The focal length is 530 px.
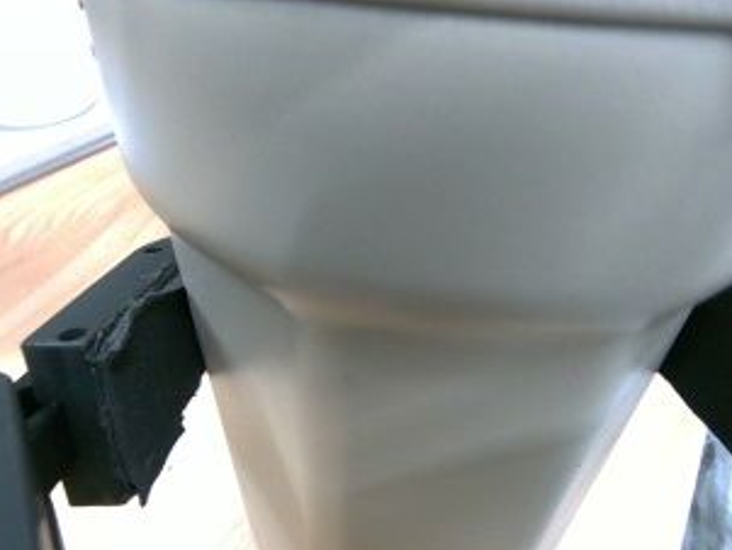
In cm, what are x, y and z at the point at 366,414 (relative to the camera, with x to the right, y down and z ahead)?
(0.0, 1.8, 6.8)

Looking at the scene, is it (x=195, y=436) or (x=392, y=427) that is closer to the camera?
(x=392, y=427)

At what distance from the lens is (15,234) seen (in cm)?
24.1

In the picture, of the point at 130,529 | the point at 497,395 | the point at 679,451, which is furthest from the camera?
the point at 679,451

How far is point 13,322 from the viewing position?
0.674 feet

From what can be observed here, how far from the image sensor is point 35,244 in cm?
23.7

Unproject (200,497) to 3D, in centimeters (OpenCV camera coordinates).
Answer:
(-4.9, 6.7, 16.1)

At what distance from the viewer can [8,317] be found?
207 mm

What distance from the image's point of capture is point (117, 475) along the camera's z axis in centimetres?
7.2

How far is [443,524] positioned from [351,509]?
1.4 centimetres

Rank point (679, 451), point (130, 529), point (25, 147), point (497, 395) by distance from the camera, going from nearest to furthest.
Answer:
point (497, 395)
point (130, 529)
point (679, 451)
point (25, 147)

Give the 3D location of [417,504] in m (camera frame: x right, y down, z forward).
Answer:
(0.007, 0.033, 0.076)

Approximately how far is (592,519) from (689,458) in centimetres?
4.5

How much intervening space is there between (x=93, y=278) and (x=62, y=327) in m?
0.17

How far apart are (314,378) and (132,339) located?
1.03 inches

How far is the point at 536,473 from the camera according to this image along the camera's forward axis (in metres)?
0.07

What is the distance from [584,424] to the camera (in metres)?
0.07

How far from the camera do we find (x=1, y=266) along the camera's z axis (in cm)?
22.7

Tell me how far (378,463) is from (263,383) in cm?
1.9

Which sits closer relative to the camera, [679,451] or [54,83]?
[679,451]

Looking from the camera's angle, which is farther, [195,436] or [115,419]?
[195,436]

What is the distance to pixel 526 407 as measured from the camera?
6.6cm
